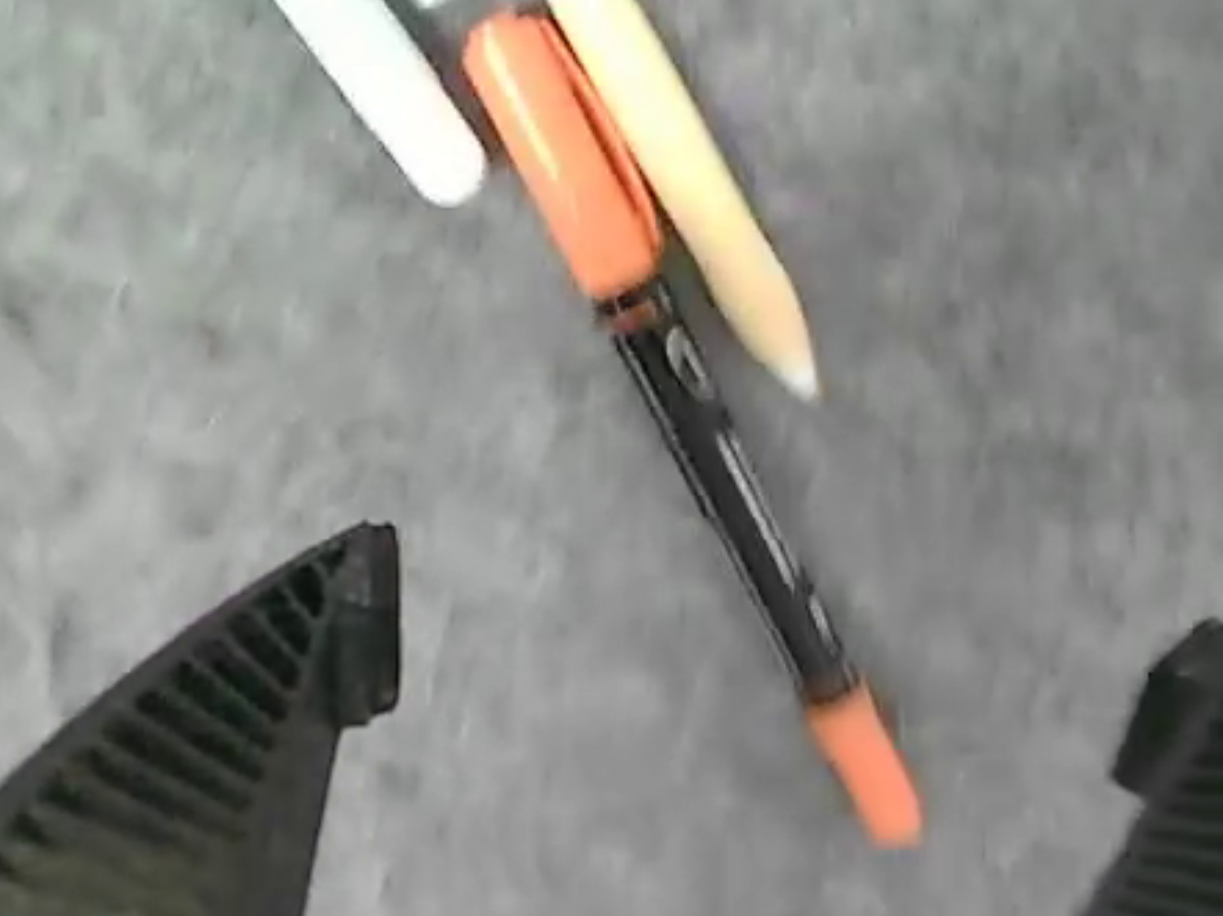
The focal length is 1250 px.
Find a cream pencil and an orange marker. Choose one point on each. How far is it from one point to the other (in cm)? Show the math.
Cream pencil: pixel (679, 197), depth ≈ 18.7 cm
Orange marker: pixel (565, 156), depth ≈ 18.1 cm
Difference across the image ≈ 1.8 cm
Depth difference = 18.7 - 18.1 = 0.6 cm
Distance = √(difference across the image² + depth difference²) = √(1.8² + 0.6²) = 1.9 cm
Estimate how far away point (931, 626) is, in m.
0.207
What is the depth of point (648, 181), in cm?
18.9
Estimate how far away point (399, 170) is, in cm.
18.9
